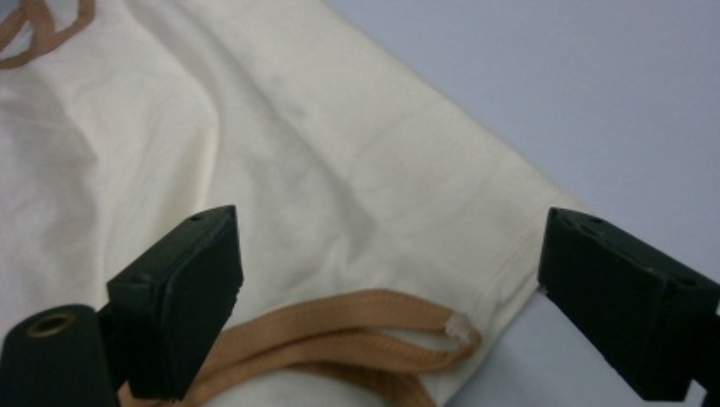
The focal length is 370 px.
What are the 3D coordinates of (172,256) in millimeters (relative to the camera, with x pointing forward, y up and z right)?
(66, -10, -34)

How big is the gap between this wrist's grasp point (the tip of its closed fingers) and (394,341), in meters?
0.043

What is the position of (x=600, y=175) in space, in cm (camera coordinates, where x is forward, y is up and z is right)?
(15.2, 1.1, 10.0)

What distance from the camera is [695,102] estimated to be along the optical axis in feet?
0.546

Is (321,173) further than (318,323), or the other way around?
(321,173)

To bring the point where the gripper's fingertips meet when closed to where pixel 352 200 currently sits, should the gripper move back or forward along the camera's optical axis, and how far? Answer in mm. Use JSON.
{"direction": "forward", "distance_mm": 39}

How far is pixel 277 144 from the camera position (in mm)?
165

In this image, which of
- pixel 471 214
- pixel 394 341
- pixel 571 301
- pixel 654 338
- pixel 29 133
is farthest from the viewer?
pixel 29 133

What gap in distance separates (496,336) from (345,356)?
0.172 feet

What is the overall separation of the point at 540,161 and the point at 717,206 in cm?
6.8

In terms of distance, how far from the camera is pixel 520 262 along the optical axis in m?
0.138

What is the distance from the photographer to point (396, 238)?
14.4cm

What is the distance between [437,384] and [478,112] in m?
0.115

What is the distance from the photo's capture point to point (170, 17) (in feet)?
0.676

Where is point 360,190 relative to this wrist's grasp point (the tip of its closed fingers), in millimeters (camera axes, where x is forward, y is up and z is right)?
(41, 12, -8)

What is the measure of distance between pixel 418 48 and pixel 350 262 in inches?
4.58

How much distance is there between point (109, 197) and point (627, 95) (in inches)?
9.28

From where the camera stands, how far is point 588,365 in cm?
12.2

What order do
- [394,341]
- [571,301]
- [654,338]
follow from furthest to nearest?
[394,341]
[571,301]
[654,338]

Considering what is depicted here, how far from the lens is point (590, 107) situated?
16.7cm

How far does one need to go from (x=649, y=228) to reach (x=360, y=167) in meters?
0.116

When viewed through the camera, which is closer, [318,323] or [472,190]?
[318,323]

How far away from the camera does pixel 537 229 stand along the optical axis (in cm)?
14.2

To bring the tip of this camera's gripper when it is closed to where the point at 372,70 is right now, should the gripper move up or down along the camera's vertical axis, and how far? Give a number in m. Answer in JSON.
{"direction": "up", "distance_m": 0.072}

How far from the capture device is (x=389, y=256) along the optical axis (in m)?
0.141

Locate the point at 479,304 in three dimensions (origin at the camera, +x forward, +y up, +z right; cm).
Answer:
(13.2, -3.6, 4.3)

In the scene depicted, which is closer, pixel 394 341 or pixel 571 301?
pixel 571 301
